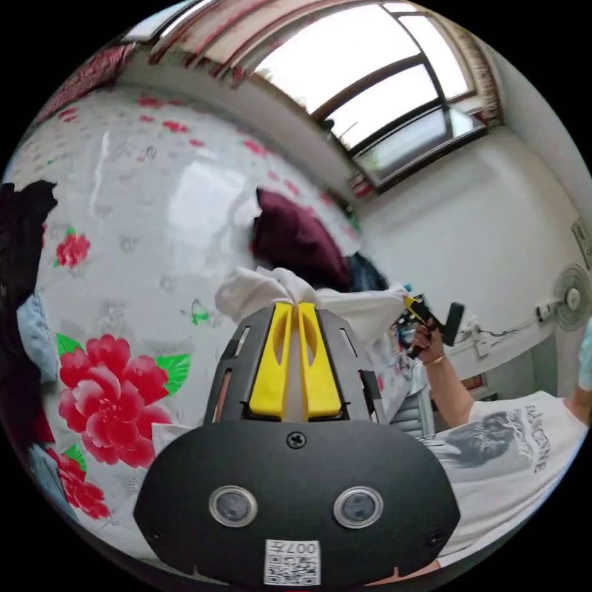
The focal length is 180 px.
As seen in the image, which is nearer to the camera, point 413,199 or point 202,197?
point 202,197

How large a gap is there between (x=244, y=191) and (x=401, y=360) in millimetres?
1604

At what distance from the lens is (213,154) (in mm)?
676

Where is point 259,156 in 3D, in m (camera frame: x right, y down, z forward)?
(-0.274, -1.027, 1.055)

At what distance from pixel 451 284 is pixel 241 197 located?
1956 millimetres

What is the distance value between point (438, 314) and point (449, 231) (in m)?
0.898

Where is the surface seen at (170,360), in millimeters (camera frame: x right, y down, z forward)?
(-246, 122, 281)

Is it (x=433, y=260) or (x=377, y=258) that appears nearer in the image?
(x=433, y=260)

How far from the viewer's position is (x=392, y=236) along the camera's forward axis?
1.856 m

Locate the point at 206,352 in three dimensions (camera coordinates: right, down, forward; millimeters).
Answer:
(-194, 119, 343)

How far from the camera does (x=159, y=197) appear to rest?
39.6cm

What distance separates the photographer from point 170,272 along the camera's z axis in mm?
356

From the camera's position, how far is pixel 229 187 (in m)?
0.655

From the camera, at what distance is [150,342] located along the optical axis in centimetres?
26.7

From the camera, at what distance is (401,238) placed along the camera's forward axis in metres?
1.776

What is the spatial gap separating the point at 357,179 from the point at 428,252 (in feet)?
3.934

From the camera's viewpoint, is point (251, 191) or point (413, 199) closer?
point (251, 191)

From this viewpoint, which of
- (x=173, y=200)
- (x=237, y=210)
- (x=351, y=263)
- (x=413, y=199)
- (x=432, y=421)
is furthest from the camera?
(x=413, y=199)

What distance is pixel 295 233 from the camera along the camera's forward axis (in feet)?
1.807

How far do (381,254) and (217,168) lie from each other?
6.256 feet

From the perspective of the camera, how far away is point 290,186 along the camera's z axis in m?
1.188

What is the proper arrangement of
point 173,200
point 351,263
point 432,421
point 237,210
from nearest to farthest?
point 173,200, point 237,210, point 351,263, point 432,421

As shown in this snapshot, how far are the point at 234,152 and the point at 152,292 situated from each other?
1008mm
